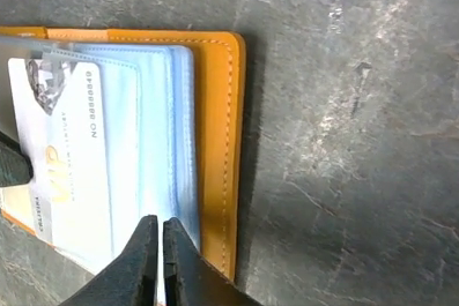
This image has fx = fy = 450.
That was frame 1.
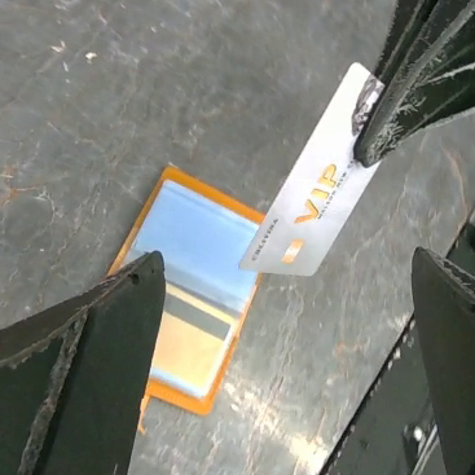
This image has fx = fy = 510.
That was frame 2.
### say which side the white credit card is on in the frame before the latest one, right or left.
left

